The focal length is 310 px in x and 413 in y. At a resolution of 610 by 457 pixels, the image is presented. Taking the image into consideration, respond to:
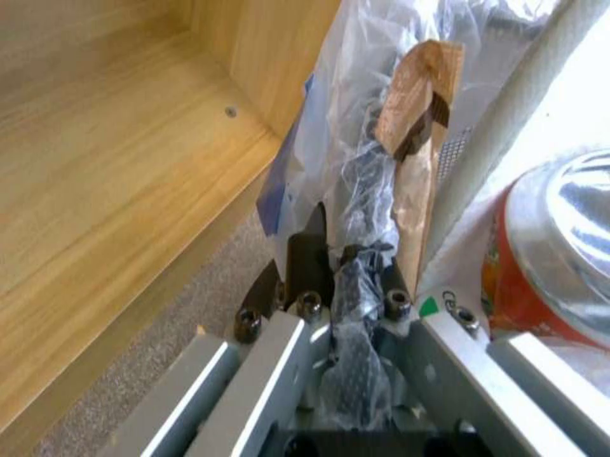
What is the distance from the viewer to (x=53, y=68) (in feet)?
1.02

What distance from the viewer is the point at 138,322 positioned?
29.9cm

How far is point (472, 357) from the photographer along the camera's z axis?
0.08 m

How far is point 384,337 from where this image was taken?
0.10m

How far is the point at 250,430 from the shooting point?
0.214ft

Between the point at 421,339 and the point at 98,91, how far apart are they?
1.200ft

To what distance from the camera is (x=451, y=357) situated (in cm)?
7.7

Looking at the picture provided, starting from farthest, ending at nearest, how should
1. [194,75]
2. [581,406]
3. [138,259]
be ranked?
1. [194,75]
2. [138,259]
3. [581,406]

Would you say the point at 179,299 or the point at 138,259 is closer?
the point at 138,259

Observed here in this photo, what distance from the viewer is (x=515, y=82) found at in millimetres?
117

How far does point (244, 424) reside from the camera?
0.217 feet

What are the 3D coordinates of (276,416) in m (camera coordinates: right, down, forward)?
(-0.007, 0.035, 0.077)

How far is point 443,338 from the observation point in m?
0.08

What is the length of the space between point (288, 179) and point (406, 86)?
2.88 inches

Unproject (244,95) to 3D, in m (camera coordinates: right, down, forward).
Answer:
(-0.077, -0.130, 0.398)

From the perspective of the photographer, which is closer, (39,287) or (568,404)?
(568,404)

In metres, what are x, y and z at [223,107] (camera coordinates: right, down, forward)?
(-0.098, -0.113, 0.377)

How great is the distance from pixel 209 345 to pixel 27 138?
12.04 inches

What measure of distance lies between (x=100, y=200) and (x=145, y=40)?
0.587ft

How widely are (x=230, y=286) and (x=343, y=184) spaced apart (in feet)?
0.95

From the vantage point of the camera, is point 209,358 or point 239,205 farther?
point 239,205

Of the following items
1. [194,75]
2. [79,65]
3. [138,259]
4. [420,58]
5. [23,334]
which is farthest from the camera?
[194,75]
